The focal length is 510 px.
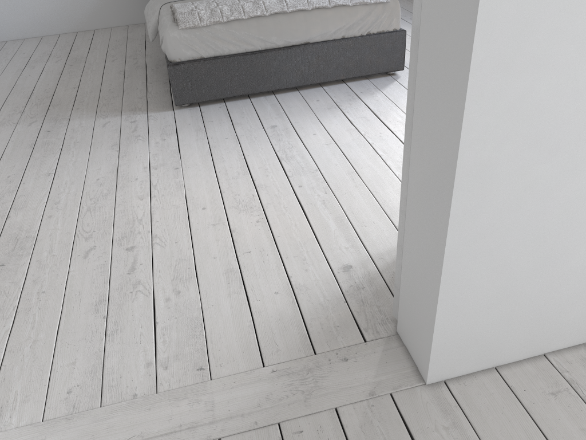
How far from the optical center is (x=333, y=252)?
2.10 m

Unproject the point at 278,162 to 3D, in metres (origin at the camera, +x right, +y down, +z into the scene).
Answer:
(-0.08, -0.30, 2.75)

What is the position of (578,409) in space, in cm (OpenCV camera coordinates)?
(82, 55, 146)

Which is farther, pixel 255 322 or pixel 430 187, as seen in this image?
pixel 255 322

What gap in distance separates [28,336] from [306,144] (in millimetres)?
1708

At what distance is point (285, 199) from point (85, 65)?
113 inches

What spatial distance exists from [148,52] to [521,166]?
407cm

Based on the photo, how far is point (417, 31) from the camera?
119cm

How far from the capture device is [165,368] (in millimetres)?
1677

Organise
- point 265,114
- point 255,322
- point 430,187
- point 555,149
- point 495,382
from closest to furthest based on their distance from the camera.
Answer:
point 555,149
point 430,187
point 495,382
point 255,322
point 265,114

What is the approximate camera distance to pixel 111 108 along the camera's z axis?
11.6ft

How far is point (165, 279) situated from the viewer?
2038 mm

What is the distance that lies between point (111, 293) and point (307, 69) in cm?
214

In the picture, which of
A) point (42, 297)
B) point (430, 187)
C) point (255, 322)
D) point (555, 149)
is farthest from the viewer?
point (42, 297)

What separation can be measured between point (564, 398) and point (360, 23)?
2.66 m

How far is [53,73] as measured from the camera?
167 inches

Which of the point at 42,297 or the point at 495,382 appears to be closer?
the point at 495,382

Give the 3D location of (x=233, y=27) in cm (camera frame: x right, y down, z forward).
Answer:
(-38, -121, 321)

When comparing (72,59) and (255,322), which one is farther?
(72,59)

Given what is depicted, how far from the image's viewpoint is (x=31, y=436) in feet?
4.93

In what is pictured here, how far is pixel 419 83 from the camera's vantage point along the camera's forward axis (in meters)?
1.21

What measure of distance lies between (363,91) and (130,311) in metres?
2.27

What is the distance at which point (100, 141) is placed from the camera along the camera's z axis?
3.12 metres
